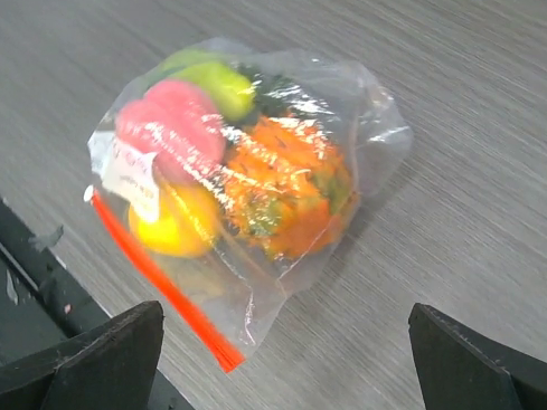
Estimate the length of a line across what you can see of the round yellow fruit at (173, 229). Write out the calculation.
True size ≈ 4.6 cm
Edge pixels: (173, 187), (173, 255)
Apparent size = 255 − 187 = 68 px
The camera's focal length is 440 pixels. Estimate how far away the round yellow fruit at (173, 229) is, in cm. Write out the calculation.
Depth = focal length × true size / apparent size = 440 × 4.6 / 68 = 29.8 cm
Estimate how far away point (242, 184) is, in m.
0.288
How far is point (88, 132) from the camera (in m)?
0.461
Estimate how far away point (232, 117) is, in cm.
30.5
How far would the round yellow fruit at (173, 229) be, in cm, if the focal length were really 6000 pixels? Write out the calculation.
Depth = focal length × true size / apparent size = 6000 × 4.6 / 68 = 405.9 cm
